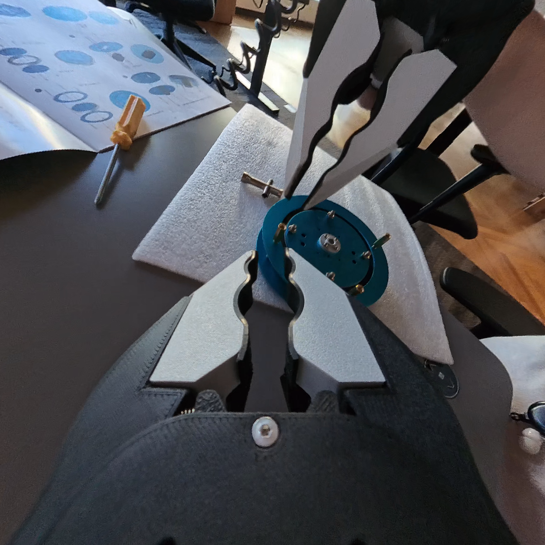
viewer distance to the spot at (109, 295)	15.3 cm
the spot at (167, 146) camera distance	24.5 cm
the spot at (451, 174) / the spot at (109, 295) distance	144.8 cm
line length the spot at (525, 264) to the spot at (167, 146)	280.7 cm
